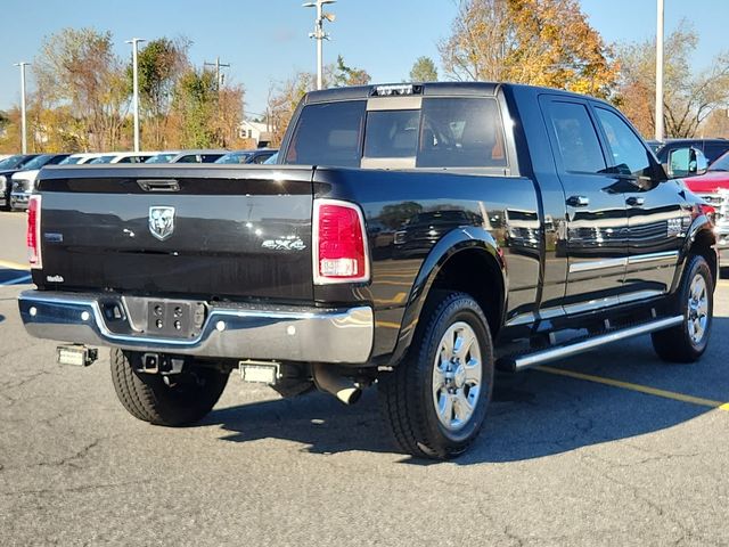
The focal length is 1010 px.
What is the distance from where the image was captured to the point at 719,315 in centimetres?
1005

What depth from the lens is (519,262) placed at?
5582 mm

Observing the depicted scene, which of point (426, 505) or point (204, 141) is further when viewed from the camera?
point (204, 141)

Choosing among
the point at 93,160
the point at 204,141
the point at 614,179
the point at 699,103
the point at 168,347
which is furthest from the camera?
the point at 699,103

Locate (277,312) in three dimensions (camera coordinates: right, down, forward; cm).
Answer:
(-38, 17, 438)

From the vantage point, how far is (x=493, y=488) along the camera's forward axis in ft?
15.1

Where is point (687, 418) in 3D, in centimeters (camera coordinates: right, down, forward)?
(190, 86, 598)

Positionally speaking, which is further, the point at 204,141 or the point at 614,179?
the point at 204,141

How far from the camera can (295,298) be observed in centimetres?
439

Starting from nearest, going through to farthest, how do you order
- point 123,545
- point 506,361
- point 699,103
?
1. point 123,545
2. point 506,361
3. point 699,103

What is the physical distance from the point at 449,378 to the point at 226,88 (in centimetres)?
4490

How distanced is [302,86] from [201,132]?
5259 mm

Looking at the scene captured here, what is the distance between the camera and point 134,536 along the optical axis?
13.1 feet

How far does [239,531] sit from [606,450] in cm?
214

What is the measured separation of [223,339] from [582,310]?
2754mm

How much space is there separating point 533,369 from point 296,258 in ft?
11.8

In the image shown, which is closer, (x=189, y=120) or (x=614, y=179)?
(x=614, y=179)

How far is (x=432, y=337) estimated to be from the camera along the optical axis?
15.8 feet

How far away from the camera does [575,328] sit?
643cm

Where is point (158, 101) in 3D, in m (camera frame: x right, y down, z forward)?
(-10.49, -8.75, 51.78)

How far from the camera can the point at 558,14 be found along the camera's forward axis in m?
35.6

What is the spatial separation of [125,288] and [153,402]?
40.5 inches

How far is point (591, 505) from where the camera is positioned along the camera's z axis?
4379 mm
